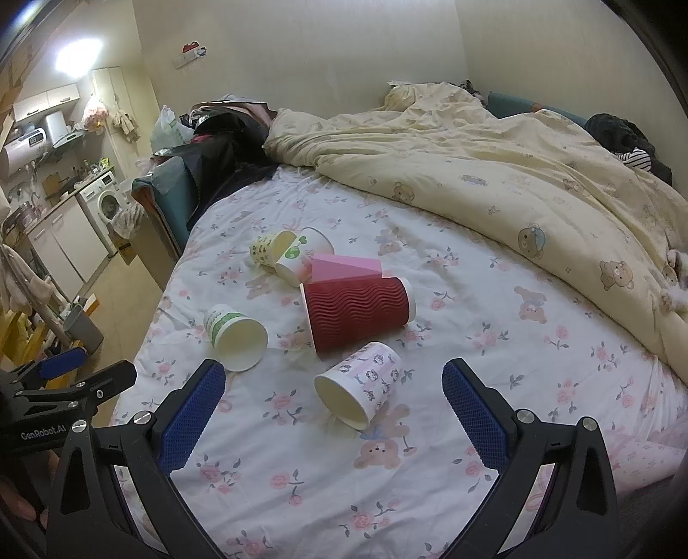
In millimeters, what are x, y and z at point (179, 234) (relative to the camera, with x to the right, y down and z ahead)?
(-398, -134, 596)

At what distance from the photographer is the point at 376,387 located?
0.224 m

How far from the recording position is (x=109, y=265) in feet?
6.118

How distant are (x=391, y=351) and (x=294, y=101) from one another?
1588 millimetres

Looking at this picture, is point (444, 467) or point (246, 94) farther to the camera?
point (246, 94)

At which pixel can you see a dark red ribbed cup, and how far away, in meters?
[359, 313], 0.289 meters

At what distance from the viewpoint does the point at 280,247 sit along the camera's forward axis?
0.427m

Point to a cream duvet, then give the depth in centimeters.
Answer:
(494,171), 46.0 centimeters

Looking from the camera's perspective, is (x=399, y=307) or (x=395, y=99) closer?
(x=399, y=307)

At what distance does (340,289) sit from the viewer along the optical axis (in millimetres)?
298

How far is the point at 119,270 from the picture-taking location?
1.720 metres

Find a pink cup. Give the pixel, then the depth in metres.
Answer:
[344,267], 0.354 metres

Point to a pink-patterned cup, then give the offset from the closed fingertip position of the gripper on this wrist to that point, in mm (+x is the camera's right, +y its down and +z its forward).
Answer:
(359, 389), offset (21, 52, 85)

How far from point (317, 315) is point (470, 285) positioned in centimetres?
22.5

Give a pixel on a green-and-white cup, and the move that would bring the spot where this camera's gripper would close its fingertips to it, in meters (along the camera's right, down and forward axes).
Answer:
[234, 338], offset (-0.119, 0.025, 0.167)

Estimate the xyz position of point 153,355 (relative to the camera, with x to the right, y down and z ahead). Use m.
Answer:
(-0.284, 0.109, 0.338)

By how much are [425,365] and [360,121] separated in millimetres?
1210

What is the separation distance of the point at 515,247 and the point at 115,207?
3.170 meters

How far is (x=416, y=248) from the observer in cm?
43.1

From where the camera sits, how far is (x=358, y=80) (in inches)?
47.71

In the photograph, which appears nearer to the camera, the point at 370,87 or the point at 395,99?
the point at 395,99

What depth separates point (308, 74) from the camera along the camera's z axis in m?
1.186
